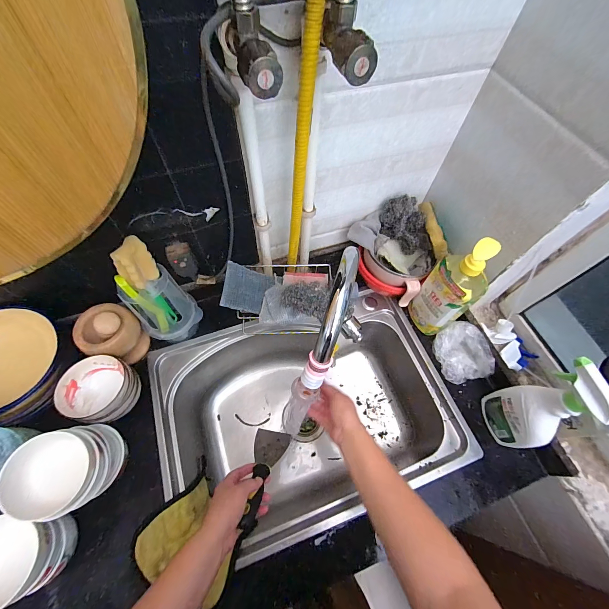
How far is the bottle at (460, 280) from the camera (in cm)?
57.8
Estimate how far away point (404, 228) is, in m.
0.627
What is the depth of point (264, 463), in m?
0.499
